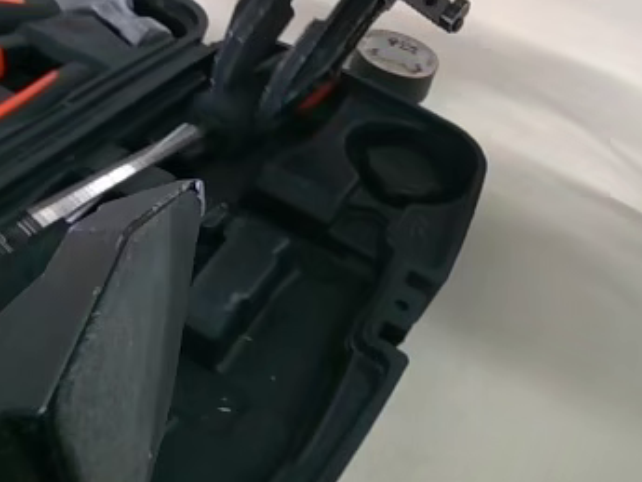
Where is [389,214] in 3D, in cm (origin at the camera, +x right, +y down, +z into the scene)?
(2.6, -1.0, 27.2)

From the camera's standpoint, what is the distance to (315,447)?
0.201 m

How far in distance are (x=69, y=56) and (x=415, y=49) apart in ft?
0.571

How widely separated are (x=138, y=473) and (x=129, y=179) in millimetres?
168

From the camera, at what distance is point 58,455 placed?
0.206 feet

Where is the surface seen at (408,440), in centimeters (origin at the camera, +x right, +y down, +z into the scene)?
(2.6, 5.9, 22.2)

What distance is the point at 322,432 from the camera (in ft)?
0.670

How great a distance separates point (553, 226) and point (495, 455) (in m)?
0.122

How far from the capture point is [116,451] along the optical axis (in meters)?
0.073

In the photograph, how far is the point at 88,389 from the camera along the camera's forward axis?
0.067 m

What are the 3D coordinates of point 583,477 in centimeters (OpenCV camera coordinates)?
(7.9, 7.1, 22.3)

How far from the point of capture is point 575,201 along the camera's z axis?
32.8cm

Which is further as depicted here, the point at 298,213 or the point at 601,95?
the point at 601,95

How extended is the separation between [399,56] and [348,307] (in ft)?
0.540

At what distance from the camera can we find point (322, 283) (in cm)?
24.9

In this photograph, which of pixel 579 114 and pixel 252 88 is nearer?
pixel 252 88

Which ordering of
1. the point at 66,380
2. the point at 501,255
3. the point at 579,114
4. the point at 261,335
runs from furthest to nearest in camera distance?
the point at 579,114 > the point at 501,255 > the point at 261,335 > the point at 66,380

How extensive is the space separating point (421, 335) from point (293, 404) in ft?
0.195

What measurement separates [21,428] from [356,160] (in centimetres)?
23.4

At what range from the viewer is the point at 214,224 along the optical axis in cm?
24.9

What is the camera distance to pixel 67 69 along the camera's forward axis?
26.5cm

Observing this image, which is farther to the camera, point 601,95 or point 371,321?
point 601,95

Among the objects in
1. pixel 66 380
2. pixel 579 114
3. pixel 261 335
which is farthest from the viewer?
pixel 579 114
